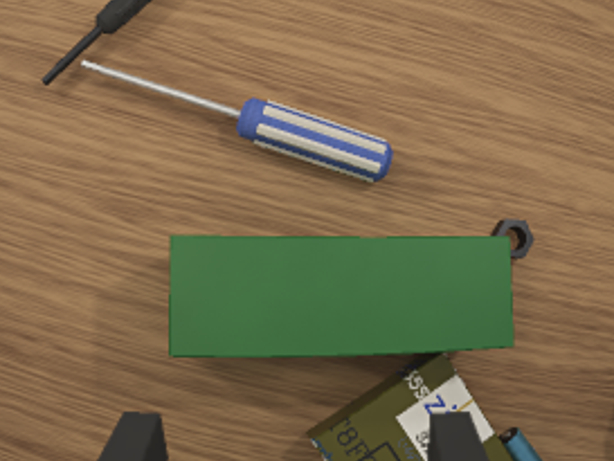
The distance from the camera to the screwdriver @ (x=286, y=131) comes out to 0.304 meters.
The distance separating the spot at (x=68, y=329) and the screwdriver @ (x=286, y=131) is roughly 0.141 meters.
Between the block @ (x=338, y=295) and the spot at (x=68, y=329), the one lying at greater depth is the spot at (x=68, y=329).
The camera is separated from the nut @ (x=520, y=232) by 0.327 meters.
